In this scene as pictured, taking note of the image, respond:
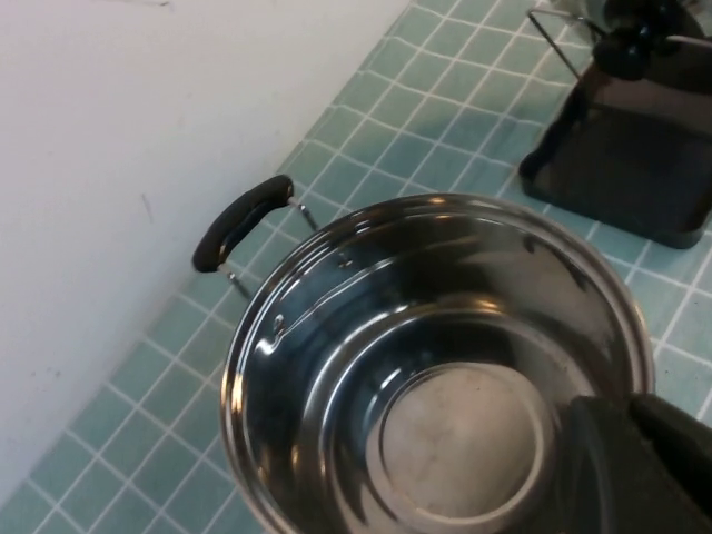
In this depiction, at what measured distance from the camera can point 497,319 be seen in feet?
1.572

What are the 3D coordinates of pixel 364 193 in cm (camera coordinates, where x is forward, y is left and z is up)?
(64.8, -1.2, 8.1)

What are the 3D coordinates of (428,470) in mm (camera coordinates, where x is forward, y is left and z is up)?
(478, -54, -137)

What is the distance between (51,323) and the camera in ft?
1.722

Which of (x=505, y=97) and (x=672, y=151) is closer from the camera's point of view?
(x=672, y=151)

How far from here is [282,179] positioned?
0.445 meters

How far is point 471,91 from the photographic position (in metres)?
0.680

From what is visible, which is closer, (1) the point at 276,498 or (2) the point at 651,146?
(1) the point at 276,498

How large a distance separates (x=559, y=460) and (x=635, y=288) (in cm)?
14.8

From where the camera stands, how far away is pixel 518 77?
2.199 ft

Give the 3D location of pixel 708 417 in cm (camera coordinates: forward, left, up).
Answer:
(44.4, -23.3, -9.3)

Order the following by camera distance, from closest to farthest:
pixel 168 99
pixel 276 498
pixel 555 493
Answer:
pixel 276 498 → pixel 555 493 → pixel 168 99

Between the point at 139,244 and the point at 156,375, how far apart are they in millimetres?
115

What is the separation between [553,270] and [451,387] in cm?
13.4

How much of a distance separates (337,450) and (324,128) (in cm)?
36.9

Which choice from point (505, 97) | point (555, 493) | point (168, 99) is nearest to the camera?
point (555, 493)

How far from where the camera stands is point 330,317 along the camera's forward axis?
47.2 cm

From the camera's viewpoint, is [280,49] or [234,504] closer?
[234,504]

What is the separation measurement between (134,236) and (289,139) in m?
0.187

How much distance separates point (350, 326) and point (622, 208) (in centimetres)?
24.5

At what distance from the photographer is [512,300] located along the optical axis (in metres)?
0.463

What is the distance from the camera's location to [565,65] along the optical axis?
660 mm

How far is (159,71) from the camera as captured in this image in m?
0.509
